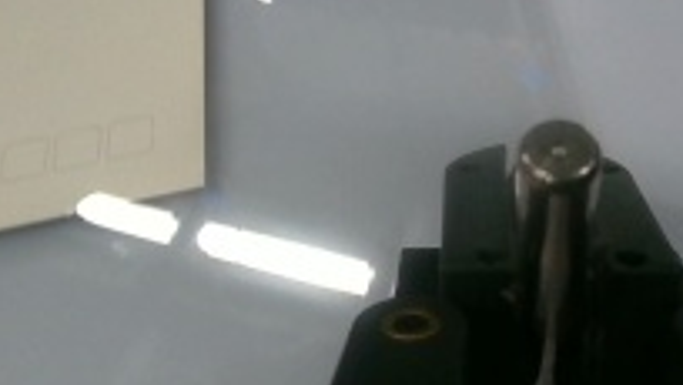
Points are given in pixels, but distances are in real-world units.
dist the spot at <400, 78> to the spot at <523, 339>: 0.08m
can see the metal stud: yes
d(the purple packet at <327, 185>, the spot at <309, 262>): not in the image
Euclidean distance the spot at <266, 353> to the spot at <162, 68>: 0.07m
